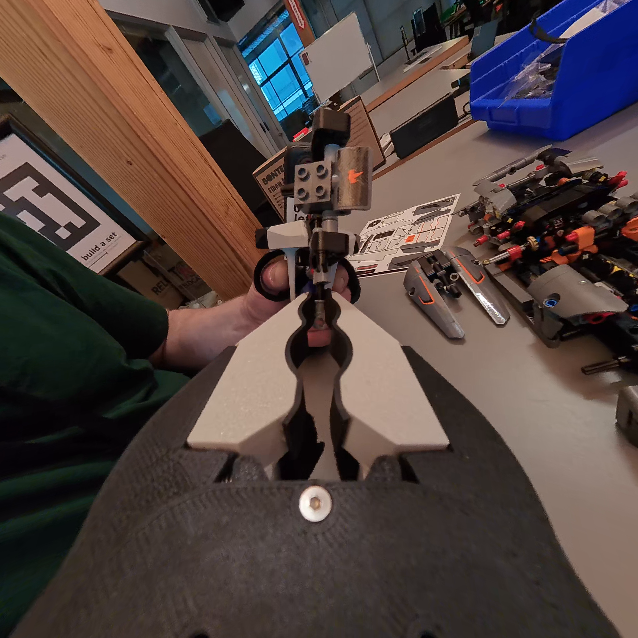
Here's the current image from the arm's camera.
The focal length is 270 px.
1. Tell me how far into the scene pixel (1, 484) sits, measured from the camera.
That's 18.0 cm.
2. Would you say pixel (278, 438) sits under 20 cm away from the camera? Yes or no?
yes
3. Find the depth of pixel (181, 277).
Roughly 295.7 cm.
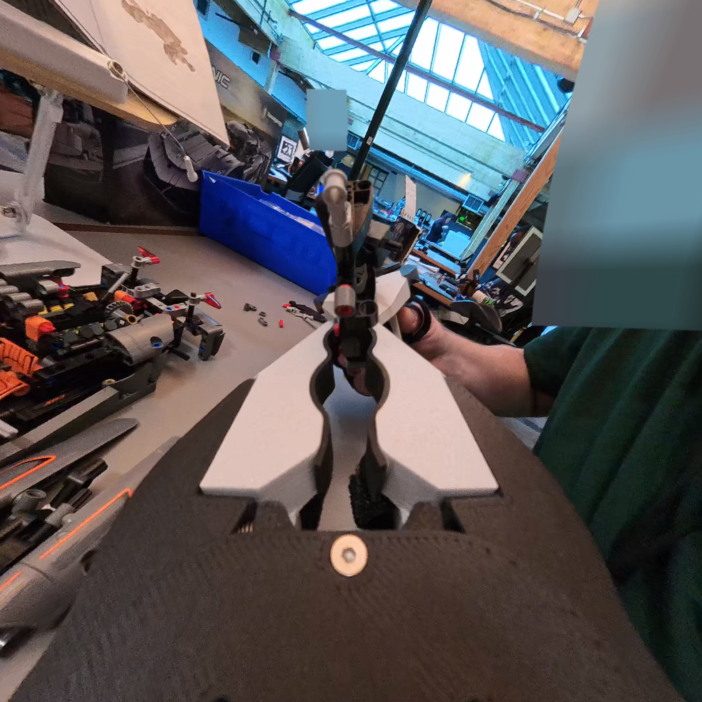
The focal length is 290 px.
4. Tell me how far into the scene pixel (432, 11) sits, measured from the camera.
That's 330.2 cm.
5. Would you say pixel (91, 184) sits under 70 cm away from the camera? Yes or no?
yes
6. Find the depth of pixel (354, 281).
Roughly 11.7 cm.
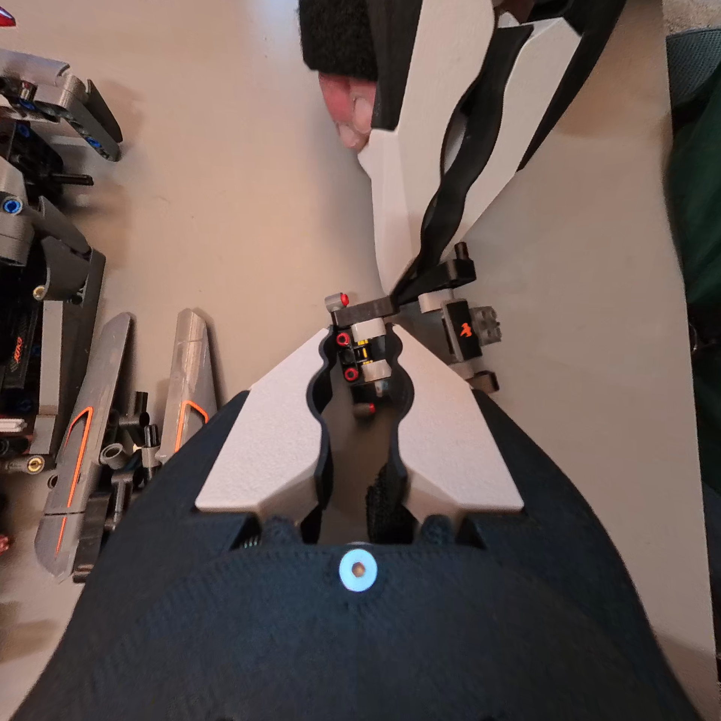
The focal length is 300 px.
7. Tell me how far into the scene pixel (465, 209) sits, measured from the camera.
That's 12.2 cm.
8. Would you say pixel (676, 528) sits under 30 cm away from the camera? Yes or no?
yes
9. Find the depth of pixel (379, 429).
Roughly 14.9 cm.
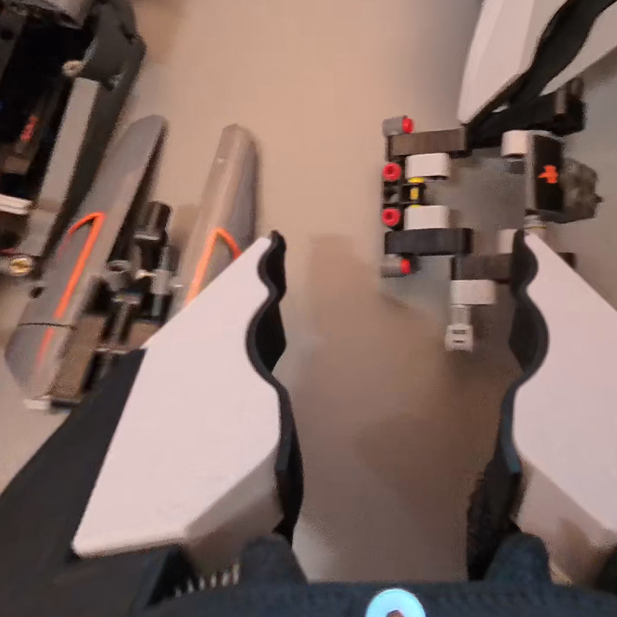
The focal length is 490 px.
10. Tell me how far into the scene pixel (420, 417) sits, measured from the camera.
That's 17.1 cm.
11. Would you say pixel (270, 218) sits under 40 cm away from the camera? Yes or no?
yes
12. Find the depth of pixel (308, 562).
Roughly 16.5 cm.
